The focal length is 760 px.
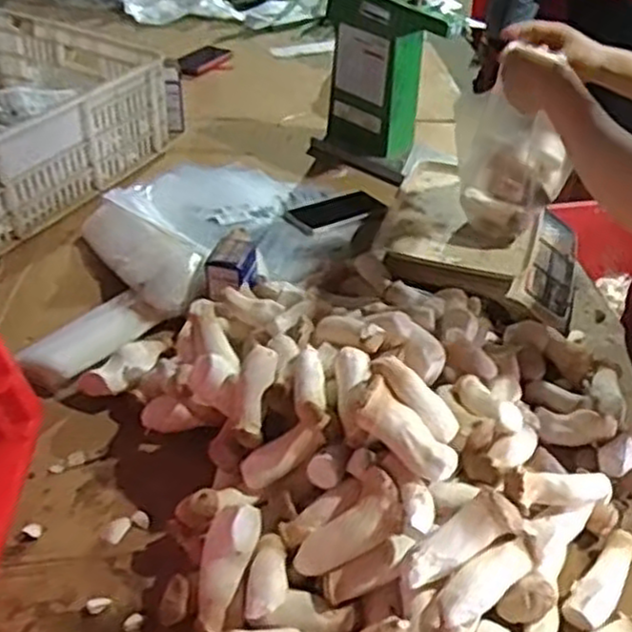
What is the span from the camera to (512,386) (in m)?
0.77

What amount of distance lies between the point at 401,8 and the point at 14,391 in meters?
0.83

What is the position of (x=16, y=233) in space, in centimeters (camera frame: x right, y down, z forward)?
(-41.6, -11.8, 112.2)

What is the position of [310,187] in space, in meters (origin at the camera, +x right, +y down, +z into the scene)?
(-0.007, -0.215, 1.265)

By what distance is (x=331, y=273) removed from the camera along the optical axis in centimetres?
102.6

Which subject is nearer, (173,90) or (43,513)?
(43,513)

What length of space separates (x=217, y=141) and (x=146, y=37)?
0.62m

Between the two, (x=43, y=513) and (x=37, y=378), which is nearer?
(x=43, y=513)

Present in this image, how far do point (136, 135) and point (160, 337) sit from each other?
45.1 cm

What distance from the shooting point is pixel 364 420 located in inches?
26.03

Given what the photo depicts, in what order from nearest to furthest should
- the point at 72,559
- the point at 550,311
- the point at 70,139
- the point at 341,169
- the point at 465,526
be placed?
1. the point at 465,526
2. the point at 72,559
3. the point at 550,311
4. the point at 70,139
5. the point at 341,169

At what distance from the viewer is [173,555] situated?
28.72 inches

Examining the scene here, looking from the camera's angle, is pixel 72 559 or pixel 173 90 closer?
pixel 72 559

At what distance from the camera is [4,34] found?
1401 mm

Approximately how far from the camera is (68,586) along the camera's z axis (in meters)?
0.72

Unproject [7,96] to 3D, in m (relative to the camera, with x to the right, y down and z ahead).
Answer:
(-0.480, -0.346, 1.252)

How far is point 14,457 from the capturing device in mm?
805

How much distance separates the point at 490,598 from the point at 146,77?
956mm

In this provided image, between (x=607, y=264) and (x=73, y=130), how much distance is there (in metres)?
1.31

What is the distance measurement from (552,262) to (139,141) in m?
0.69

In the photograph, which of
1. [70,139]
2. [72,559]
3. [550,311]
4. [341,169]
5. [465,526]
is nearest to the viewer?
[465,526]

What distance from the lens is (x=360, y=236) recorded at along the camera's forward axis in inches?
45.48

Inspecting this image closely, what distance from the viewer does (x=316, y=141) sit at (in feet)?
4.57
